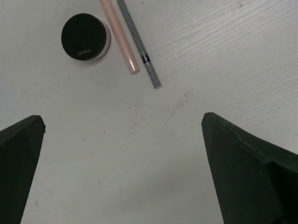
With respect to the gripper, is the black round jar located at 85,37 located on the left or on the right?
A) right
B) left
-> B)
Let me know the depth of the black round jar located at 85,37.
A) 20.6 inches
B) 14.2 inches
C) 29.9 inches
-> B)
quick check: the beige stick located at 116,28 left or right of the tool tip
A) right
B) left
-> B)
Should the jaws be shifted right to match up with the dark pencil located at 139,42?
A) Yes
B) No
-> A)
